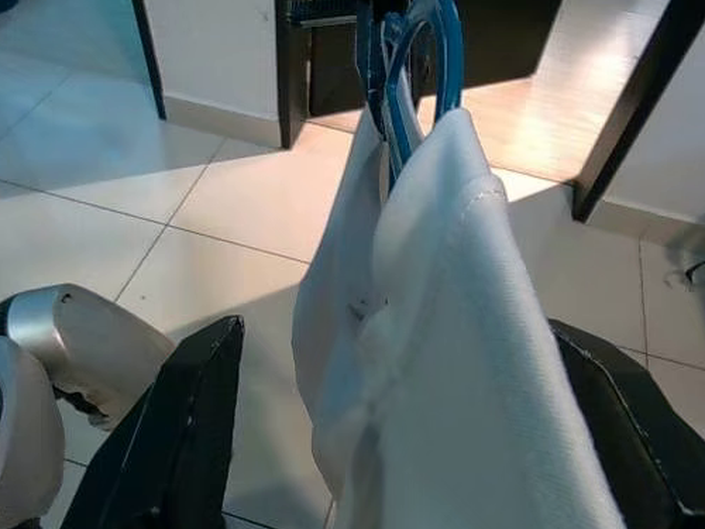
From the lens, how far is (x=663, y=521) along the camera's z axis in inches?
2.60

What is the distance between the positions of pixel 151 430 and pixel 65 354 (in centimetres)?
38.9

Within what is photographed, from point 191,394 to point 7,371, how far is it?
0.320 meters

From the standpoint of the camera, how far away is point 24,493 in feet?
1.085

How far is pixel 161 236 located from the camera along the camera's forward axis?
4.031ft

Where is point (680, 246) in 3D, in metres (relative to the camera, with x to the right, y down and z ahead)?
(0.723, -0.041, 1.263)

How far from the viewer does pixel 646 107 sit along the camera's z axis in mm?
1075

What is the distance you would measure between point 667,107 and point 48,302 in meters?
1.093

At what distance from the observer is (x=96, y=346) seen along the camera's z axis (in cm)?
44.1

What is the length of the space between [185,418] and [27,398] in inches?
12.70

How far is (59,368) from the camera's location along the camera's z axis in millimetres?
418

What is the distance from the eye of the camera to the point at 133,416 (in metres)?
0.078

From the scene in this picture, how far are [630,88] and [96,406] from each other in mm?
1106

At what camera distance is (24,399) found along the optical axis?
1.105 feet

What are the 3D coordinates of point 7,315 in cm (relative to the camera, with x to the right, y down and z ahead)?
(-25.1, 3.7, 40.9)

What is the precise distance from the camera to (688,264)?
125.9 centimetres

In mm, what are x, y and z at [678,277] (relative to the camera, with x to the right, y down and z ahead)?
(705, 27, 1238)
